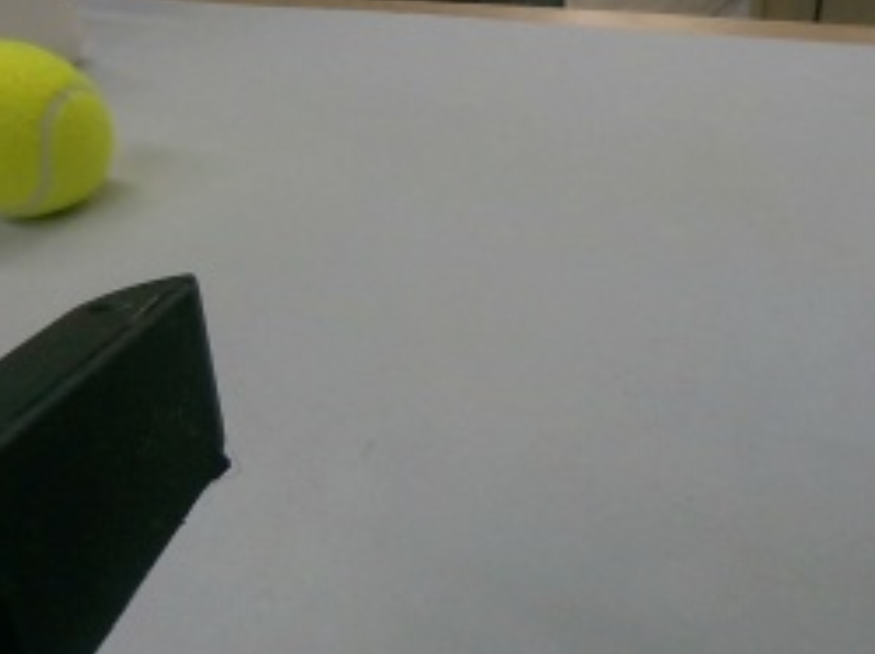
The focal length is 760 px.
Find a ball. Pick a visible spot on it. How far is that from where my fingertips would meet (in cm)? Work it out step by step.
Where the fingertips would meet: pixel (597, 372), depth ≈ 11.2 cm
Ball: pixel (5, 110), depth ≈ 27.0 cm
Ahead = object depth - fingertip depth = 27.0 - 11.2 = 15.8 cm
Right of the fingertips ≈ -19.9 cm
Down from the fingertips ≈ -8.2 cm
Total distance = √(ahead² + right² + down²) = √(15.8² + (-19.9)² + (-8.2)²) = 26.7 cm
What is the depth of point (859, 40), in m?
0.458
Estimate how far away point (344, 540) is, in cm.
16.7
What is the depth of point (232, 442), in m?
0.194
